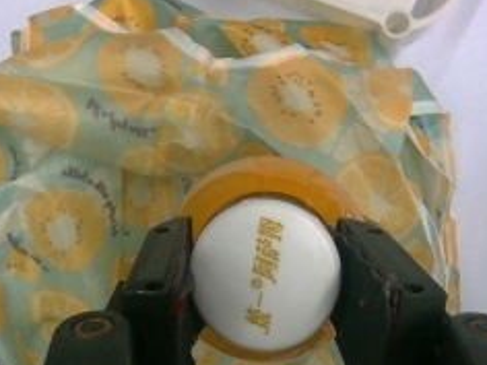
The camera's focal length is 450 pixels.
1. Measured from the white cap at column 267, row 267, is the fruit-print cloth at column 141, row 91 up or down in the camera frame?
up
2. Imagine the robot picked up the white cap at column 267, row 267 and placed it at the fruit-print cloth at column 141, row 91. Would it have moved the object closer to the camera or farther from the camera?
farther
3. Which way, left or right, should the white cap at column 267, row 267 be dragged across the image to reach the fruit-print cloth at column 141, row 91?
left
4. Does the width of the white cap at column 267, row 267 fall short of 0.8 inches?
no
